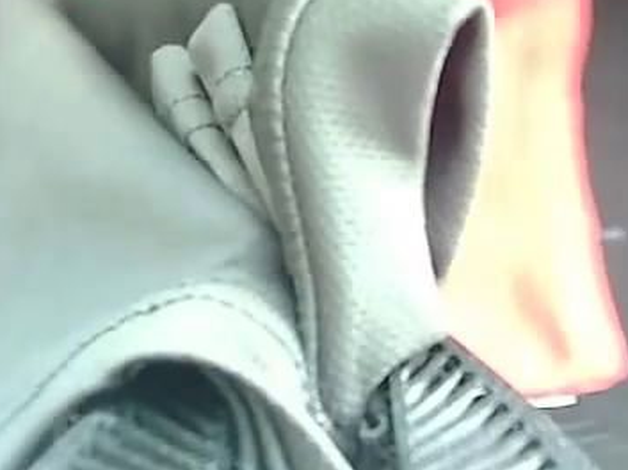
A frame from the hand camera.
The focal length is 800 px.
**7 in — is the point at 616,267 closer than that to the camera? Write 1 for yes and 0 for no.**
0

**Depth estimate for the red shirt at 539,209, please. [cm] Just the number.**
34.0

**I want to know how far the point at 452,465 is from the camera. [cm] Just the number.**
10.7

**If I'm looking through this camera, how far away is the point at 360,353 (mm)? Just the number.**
129

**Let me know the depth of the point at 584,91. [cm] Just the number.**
37.3

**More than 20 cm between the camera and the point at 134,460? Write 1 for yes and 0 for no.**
0

